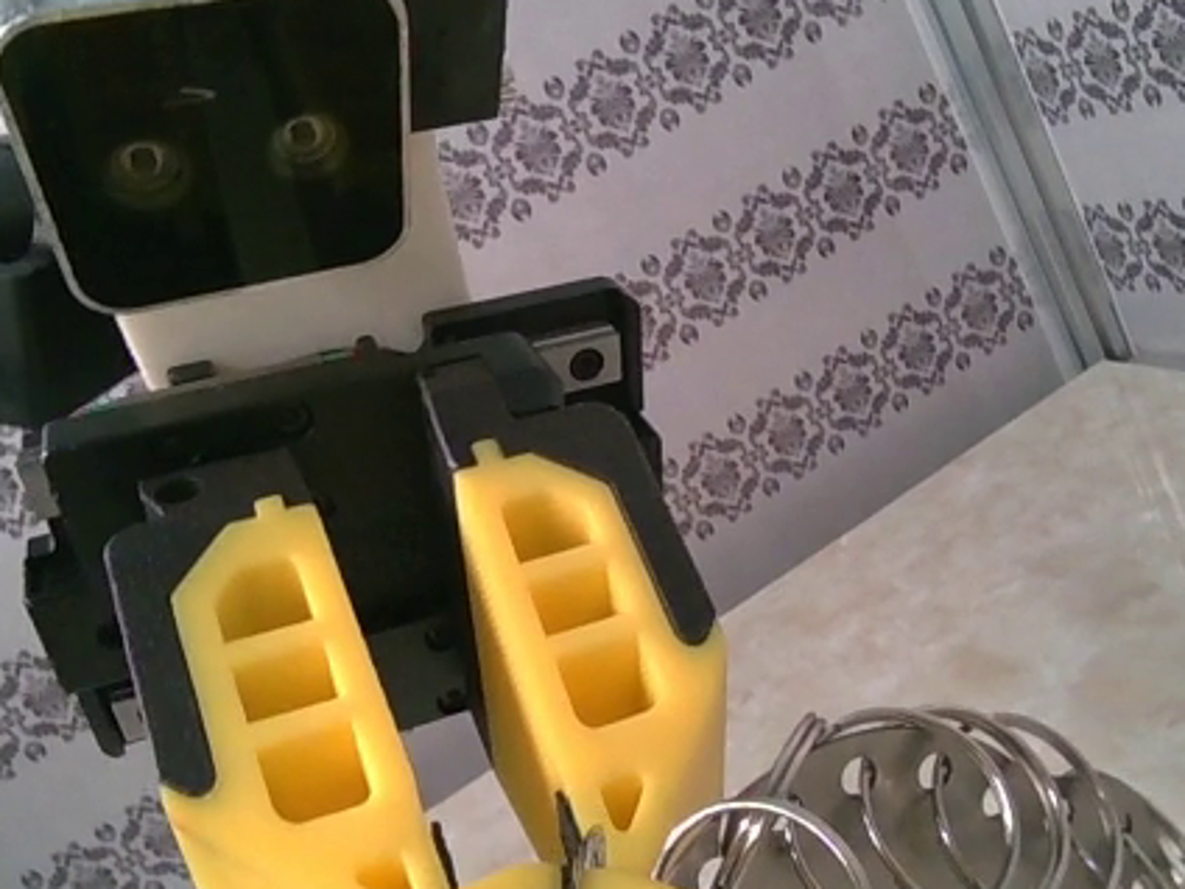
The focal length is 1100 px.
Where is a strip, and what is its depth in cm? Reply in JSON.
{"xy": [934, 339], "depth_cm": 83.0}
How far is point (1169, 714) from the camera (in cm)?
48.4
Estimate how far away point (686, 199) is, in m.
0.765
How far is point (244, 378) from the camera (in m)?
0.162
